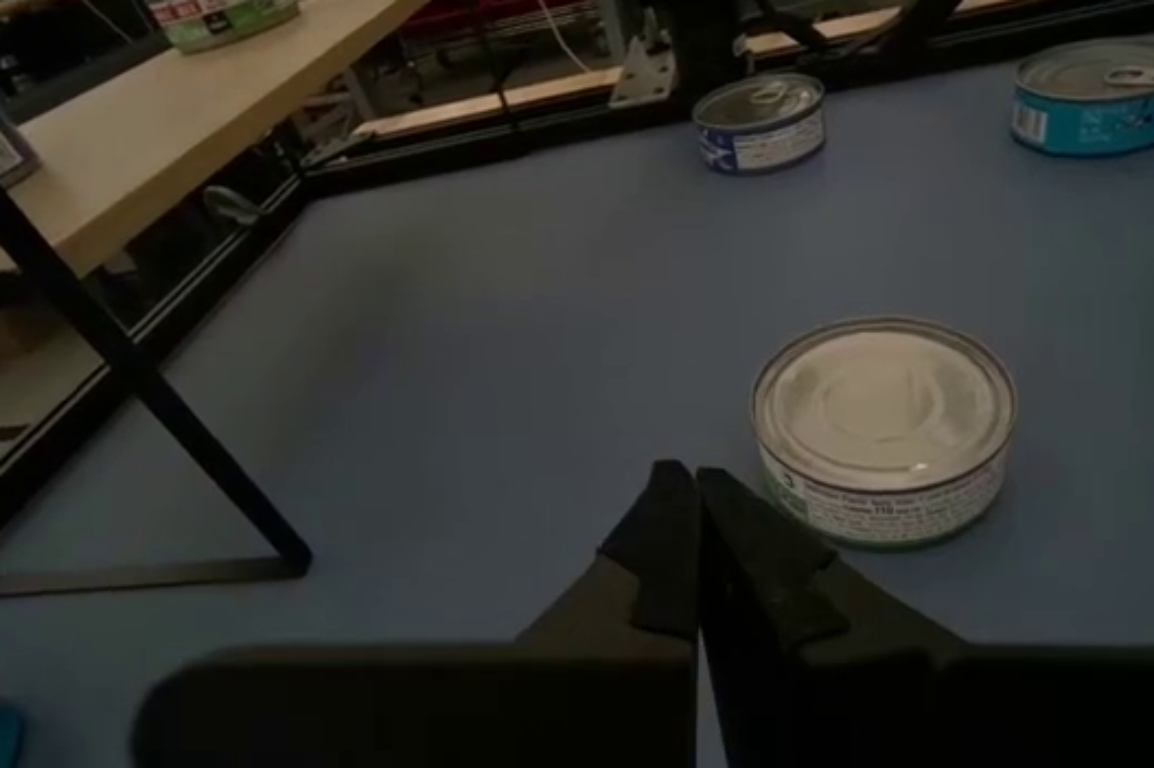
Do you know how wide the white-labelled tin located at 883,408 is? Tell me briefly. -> 0.078 meters wide.
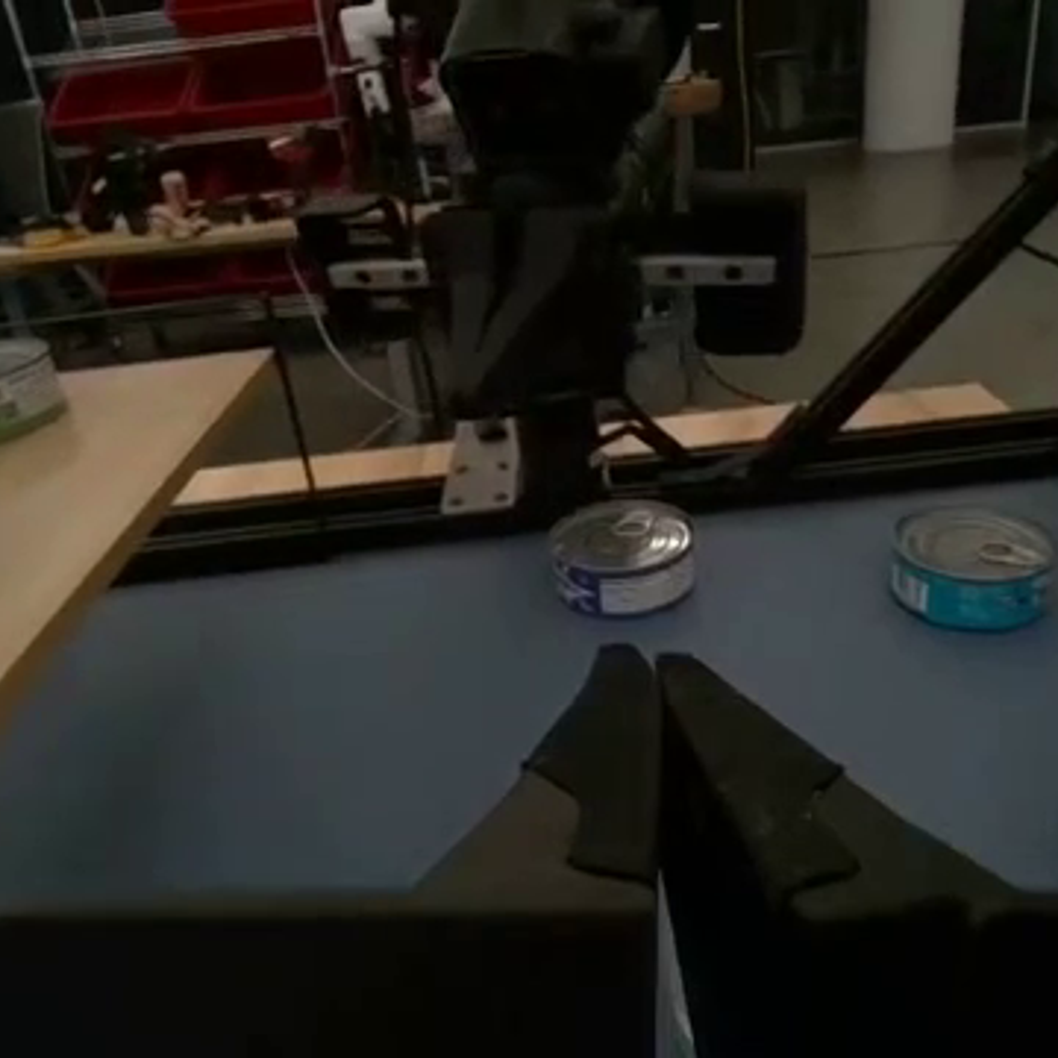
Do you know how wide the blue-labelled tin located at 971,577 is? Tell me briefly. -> 0.077 meters wide.
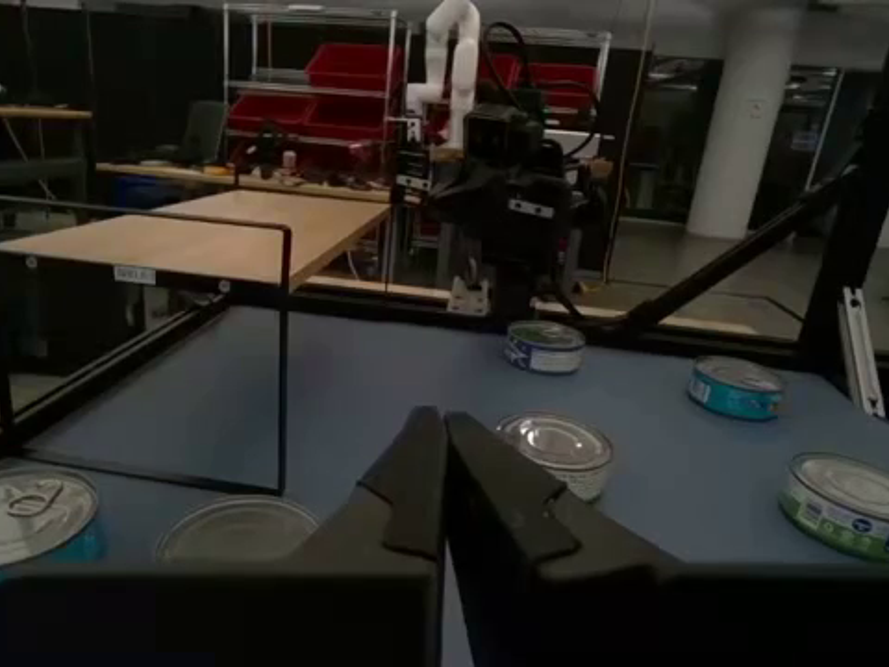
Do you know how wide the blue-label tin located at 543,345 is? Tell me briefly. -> 0.080 meters wide.
